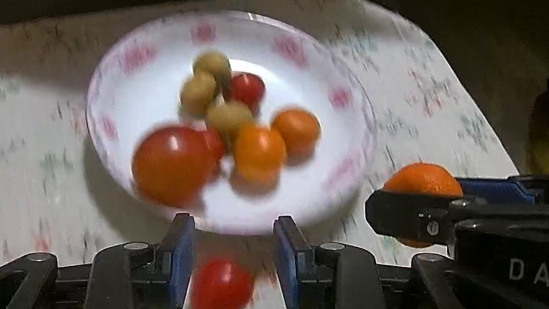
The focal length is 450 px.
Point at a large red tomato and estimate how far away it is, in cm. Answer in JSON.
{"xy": [173, 163], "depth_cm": 21.4}
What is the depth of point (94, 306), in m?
0.074
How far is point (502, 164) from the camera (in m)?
0.313
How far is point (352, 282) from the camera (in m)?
0.086
